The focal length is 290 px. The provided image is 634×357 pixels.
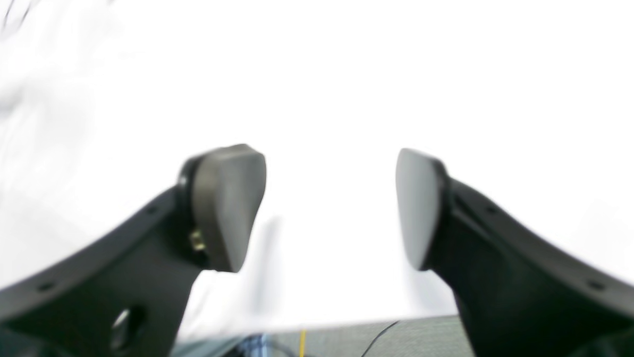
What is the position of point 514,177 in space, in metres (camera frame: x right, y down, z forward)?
(0.095, 0.000, 0.138)

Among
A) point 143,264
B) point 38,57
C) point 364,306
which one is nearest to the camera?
point 143,264

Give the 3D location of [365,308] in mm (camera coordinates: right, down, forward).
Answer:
(22, 59, 131)

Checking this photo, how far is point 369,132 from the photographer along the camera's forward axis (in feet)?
0.501

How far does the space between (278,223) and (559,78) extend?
16.3 cm

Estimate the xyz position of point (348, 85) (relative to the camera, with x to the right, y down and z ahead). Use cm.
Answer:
(1.8, -5.1, 16.1)

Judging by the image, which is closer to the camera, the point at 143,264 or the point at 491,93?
the point at 143,264

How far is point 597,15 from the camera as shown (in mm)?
155

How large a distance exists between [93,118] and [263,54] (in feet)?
0.350

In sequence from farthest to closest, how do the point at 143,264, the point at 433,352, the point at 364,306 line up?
the point at 433,352
the point at 364,306
the point at 143,264

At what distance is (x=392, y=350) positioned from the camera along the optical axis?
0.707 metres

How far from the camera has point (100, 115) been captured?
174mm

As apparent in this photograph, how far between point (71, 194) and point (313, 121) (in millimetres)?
140

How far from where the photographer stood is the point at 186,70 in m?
0.176

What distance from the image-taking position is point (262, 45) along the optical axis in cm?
17.5

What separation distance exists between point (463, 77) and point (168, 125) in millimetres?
165

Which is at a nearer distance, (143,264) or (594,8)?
(143,264)

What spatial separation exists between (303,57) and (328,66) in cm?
1.6

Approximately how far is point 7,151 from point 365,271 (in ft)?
0.719

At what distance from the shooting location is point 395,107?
0.507 ft

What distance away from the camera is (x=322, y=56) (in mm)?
168

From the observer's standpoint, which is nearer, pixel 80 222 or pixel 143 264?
pixel 143 264

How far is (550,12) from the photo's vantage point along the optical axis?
0.518ft
